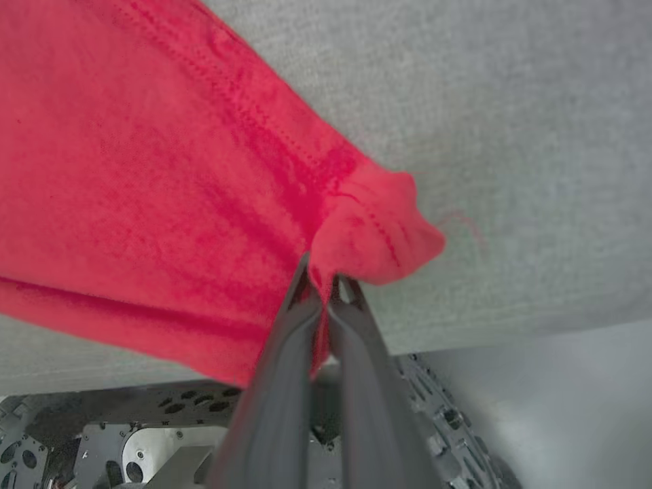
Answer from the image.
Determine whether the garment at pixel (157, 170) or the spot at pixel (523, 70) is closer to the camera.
The closer one is the spot at pixel (523, 70).
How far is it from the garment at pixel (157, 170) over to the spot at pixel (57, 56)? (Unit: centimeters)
They're about 5.5 centimeters apart.
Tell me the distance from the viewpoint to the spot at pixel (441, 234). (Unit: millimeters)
The depth is 118 millimeters.
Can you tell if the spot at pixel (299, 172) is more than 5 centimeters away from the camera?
Yes
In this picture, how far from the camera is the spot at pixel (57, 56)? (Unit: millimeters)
That's 115 millimeters.
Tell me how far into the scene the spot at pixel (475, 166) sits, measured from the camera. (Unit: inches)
Somewhere near 4.4 inches.
